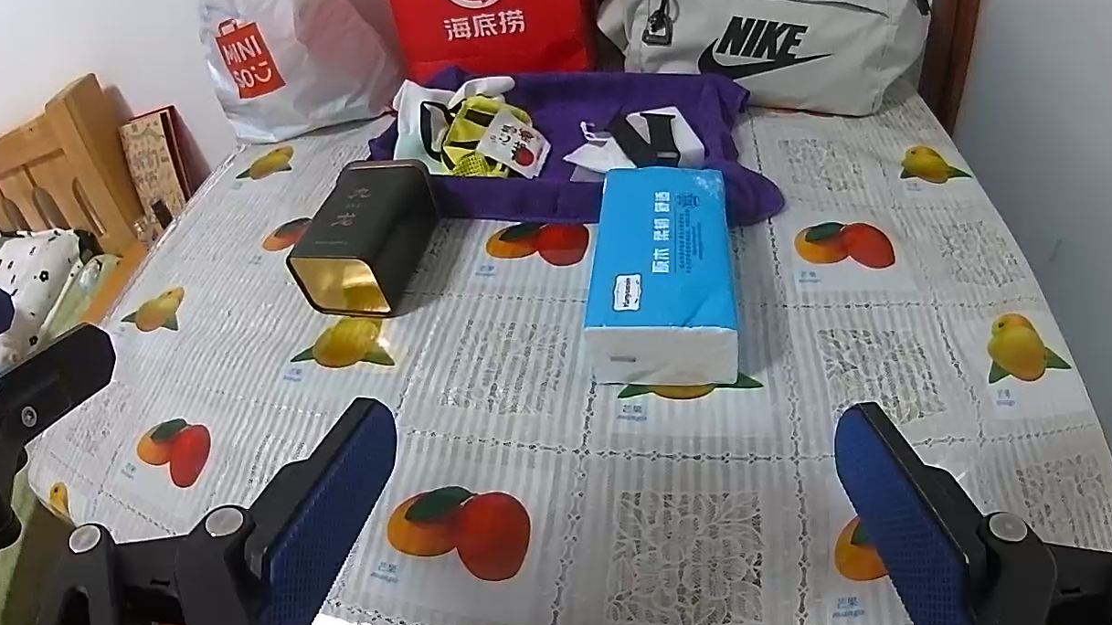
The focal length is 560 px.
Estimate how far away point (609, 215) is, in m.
0.38
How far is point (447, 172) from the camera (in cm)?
49.6
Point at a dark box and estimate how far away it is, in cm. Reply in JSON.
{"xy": [364, 243], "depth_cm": 36.7}
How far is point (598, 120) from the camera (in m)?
0.58
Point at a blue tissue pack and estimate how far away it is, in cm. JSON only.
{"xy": [662, 297], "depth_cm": 31.8}
